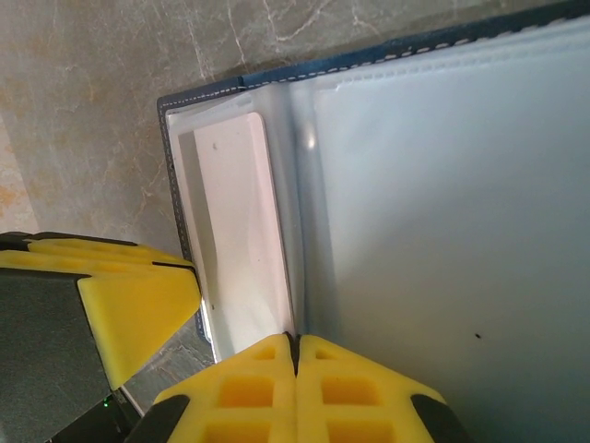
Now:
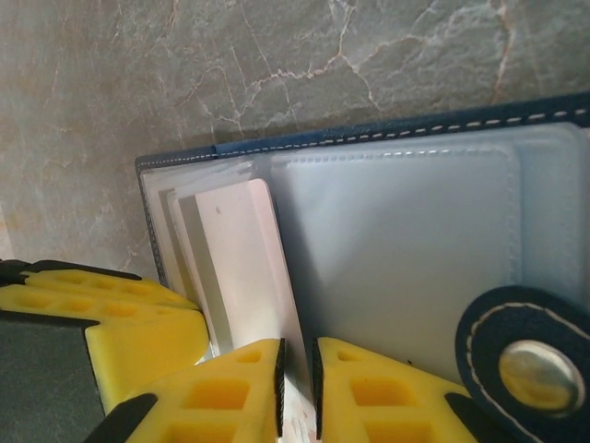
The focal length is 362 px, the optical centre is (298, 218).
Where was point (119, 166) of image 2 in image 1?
[127, 94]
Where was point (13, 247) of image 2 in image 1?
[35, 215]
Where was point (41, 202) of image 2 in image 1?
[55, 159]
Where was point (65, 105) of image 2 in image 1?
[68, 38]
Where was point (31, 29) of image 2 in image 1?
out of view
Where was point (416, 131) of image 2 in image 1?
moved
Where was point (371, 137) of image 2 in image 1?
moved
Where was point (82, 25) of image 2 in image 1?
out of view
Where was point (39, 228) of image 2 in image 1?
[55, 188]
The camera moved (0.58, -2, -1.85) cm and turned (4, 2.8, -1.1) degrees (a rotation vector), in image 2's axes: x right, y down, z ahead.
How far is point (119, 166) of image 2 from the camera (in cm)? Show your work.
Match in image 1: (127, 94)
Lens distortion: small
With the camera's turn undone = (127, 94) rotated by (-4, -2.8, 1.1) degrees = (111, 116)
Shift in y = 116 - 166 = -50 px
Pixels from centre = 116 - 218 = -102 px
Depth = (focal length * move down - pixels from centre * move ahead) / shift = (362 * (-2) - (-102) * (-1.85)) / (-50) = (-724 - 188.7) / (-50) = -912.7 / (-50) = 18.3 cm
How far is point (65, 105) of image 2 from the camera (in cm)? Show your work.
Match in image 1: (68, 38)
Lens distortion: small
With the camera's turn undone = (68, 38) rotated by (-4, -2.8, 1.1) degrees = (54, 59)
Shift in y = 59 - 105 = -46 px
Pixels from centre = 59 - 218 = -159 px
Depth = (focal length * move down - pixels from centre * move ahead) / shift = (362 * (-2) - (-159) * (-1.85)) / (-46) = (-724 - 294.15) / (-46) = -1018.15 / (-46) = 22.1 cm
